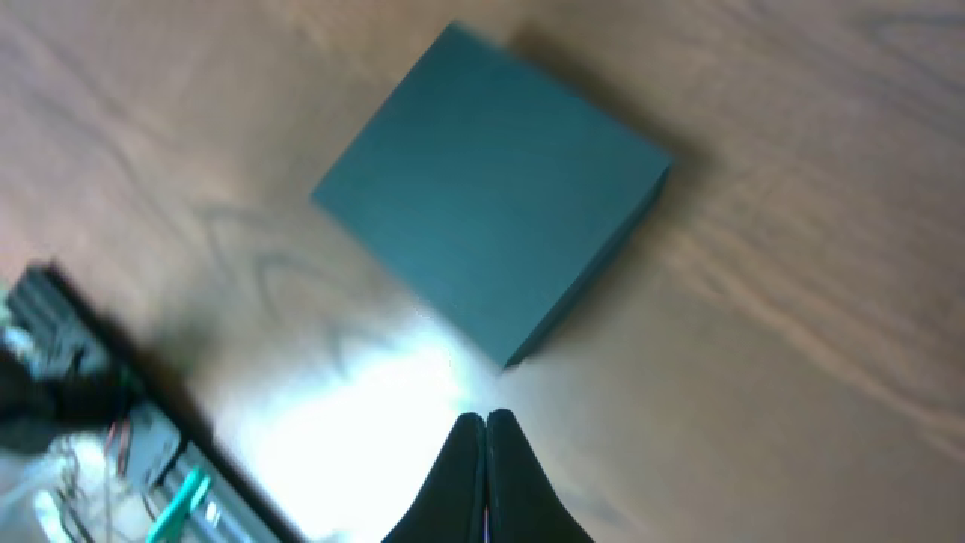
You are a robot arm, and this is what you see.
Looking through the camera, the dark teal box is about 34.9 centimetres away.
